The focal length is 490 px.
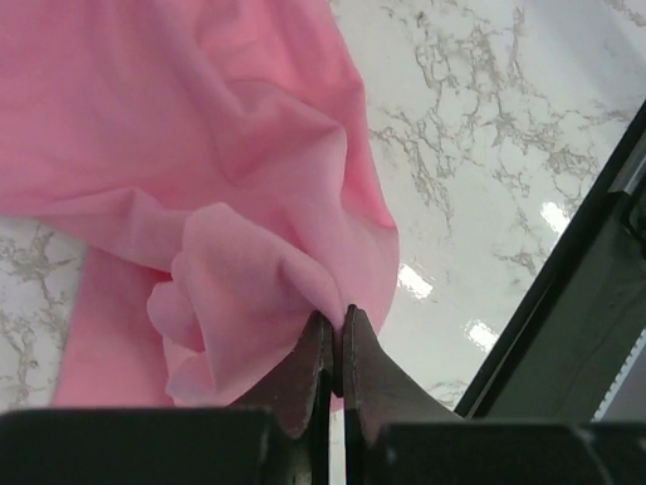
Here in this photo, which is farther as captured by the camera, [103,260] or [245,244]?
[103,260]

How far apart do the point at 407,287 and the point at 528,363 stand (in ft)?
0.490

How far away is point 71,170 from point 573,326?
0.440m

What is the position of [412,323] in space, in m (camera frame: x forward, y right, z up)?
(0.403, 0.074, -0.067)

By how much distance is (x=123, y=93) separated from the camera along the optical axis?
1.034 feet

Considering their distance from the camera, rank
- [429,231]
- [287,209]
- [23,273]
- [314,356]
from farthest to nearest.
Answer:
[429,231] → [23,273] → [287,209] → [314,356]

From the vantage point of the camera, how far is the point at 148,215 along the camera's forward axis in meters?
0.300

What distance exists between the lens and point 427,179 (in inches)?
15.69

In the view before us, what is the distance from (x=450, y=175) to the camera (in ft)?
1.330

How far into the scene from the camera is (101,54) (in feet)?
1.024

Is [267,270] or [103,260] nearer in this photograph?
[267,270]

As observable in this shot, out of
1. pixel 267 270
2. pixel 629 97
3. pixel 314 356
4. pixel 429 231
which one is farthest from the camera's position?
pixel 629 97

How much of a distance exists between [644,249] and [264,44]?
16.17 inches

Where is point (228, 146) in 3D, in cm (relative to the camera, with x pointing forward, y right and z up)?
(31.9, -6.0, 6.1)

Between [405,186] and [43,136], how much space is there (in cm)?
25.2

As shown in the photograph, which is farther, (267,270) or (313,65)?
(313,65)

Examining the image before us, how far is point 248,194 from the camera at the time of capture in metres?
0.307

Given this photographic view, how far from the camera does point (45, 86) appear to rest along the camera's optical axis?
0.306 meters

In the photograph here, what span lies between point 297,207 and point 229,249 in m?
0.121

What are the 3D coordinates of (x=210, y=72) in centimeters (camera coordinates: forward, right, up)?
(31.5, -7.1, 10.7)

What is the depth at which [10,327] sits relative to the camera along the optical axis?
0.309 meters

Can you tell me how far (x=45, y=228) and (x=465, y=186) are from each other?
311 mm

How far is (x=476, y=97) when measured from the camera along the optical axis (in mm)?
409
